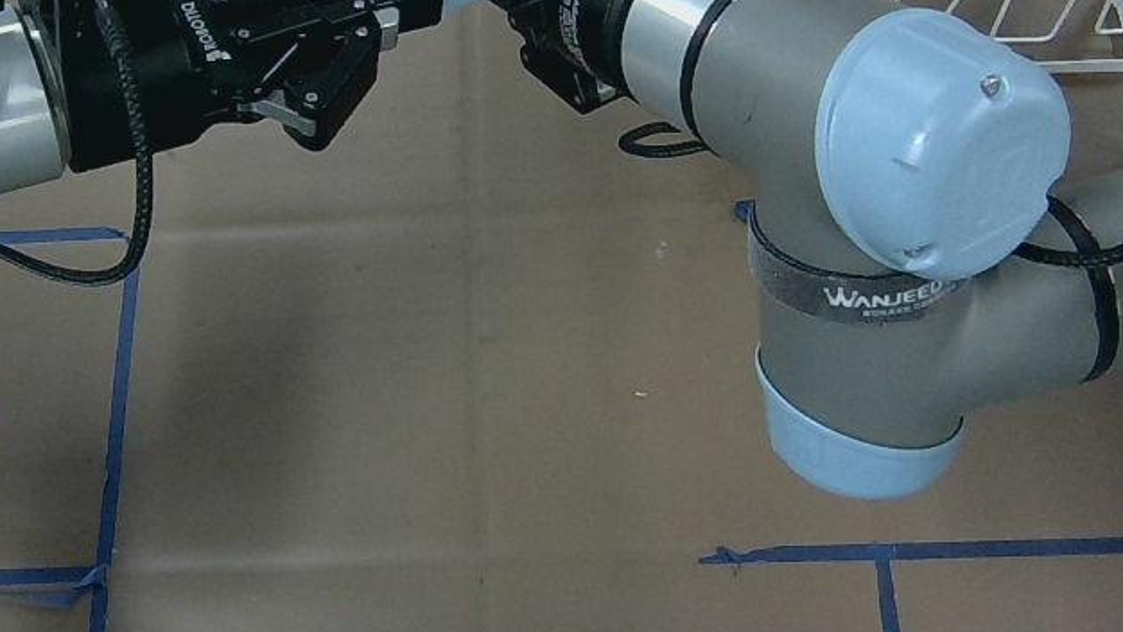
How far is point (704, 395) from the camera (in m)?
0.83
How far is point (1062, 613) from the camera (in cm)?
75.4
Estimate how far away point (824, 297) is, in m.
0.43
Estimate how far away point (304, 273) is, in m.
0.87
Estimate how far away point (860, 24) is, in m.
0.40
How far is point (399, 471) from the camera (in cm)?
81.1
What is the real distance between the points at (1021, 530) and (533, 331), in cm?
32.8
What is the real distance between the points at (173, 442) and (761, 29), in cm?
54.1
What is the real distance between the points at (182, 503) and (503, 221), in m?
0.29
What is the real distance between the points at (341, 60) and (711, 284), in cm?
40.5
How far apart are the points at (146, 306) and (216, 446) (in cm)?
11.5
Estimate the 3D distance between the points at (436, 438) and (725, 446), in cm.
18.7
